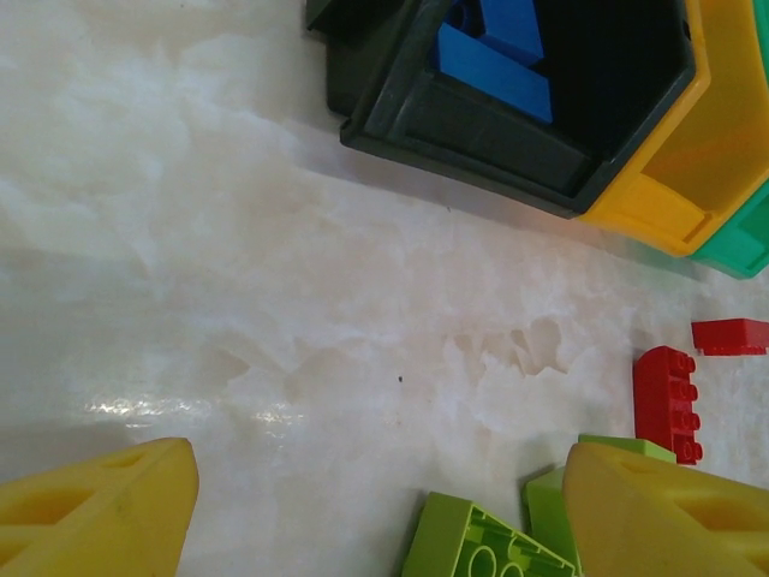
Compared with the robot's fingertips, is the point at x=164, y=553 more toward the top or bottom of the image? Bottom.
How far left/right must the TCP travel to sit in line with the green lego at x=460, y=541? 2.4 cm right.
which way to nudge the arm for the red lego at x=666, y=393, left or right Right.
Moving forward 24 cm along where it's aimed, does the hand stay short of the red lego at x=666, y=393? No.
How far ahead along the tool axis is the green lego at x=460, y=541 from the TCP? 2.4 cm.
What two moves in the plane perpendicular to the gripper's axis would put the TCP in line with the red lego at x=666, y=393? 15.7 cm right / 9.1 cm down.
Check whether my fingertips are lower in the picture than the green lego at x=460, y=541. No.
